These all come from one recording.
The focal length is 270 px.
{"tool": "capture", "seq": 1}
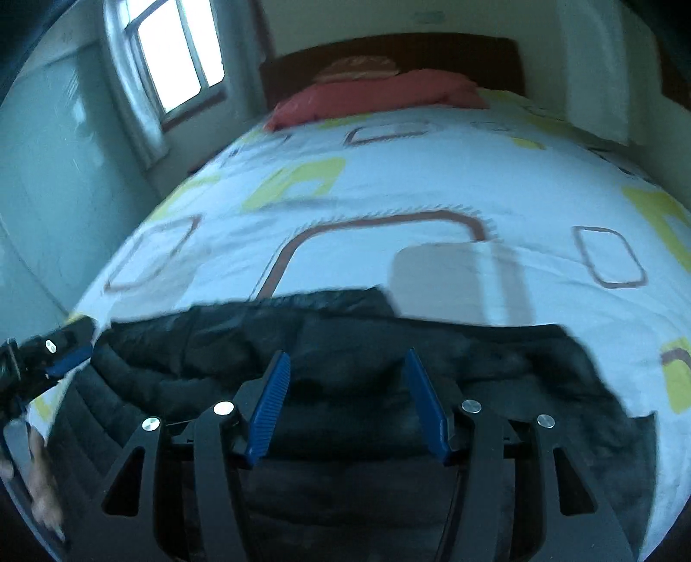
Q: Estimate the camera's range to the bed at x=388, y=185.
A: 37.1cm.
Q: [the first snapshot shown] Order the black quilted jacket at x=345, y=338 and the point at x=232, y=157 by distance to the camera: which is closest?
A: The black quilted jacket at x=345, y=338.
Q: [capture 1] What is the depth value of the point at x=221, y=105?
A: 125.8cm.
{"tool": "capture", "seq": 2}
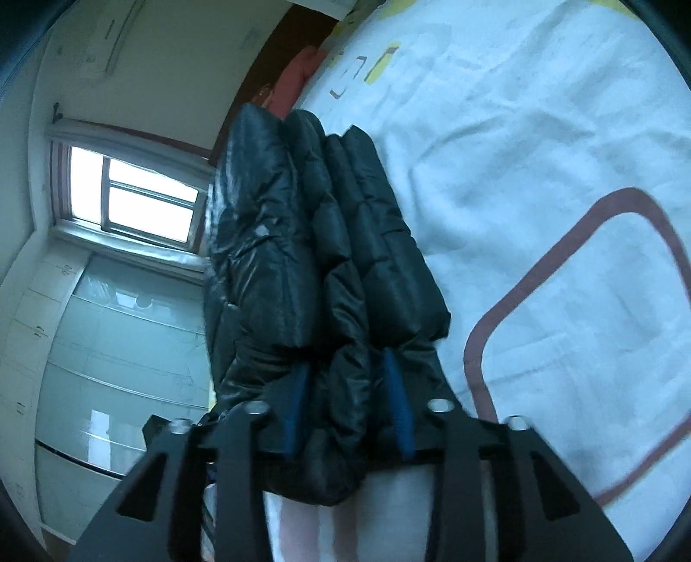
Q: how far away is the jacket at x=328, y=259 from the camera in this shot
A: 12.2cm.
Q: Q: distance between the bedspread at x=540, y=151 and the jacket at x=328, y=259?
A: 11.5cm.
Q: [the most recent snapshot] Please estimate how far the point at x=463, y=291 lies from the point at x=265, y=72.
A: 183.0cm.
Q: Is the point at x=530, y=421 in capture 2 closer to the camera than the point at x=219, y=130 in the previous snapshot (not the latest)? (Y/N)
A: Y.
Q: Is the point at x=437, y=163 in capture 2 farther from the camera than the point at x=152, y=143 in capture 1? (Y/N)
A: N.
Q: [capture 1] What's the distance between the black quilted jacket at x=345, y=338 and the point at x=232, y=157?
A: 87.9cm.
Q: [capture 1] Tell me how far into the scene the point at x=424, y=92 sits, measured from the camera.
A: 72.5cm.
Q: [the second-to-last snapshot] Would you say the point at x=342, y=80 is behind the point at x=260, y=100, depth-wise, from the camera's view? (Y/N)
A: N.
